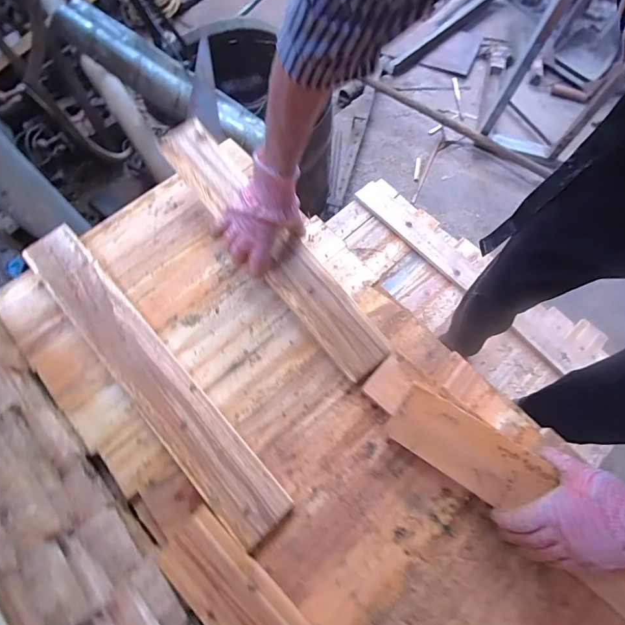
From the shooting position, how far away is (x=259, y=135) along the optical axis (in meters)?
1.34

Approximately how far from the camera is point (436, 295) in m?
1.09

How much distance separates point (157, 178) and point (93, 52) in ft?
2.77

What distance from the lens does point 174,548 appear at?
0.46 meters

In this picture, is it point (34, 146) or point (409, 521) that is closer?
point (409, 521)

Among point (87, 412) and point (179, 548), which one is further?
point (87, 412)

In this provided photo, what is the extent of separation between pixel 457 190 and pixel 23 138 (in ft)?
6.81

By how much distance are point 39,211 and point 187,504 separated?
74.6 cm

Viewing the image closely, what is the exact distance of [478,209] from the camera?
161.3cm

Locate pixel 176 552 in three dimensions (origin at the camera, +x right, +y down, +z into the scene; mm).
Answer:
(-170, 299, 461)

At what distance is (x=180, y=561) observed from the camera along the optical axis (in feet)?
1.50

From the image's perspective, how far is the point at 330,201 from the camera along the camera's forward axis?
1.56 m

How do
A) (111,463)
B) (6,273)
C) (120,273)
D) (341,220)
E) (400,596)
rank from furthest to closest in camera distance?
(6,273) > (341,220) > (120,273) > (111,463) > (400,596)

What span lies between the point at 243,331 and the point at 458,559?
425mm

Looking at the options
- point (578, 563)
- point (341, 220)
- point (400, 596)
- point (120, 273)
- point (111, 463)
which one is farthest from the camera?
point (341, 220)

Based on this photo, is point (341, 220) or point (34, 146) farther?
point (34, 146)

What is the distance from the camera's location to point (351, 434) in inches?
20.75

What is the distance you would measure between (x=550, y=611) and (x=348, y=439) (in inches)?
12.37

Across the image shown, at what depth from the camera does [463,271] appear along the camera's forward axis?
1.09 meters

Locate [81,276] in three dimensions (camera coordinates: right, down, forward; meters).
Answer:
(-0.378, -0.059, 0.603)

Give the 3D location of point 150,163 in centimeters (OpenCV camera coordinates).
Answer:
(-81.7, -75.1, 186.0)

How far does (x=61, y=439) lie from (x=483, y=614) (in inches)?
23.09

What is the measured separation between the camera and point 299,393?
0.55 metres
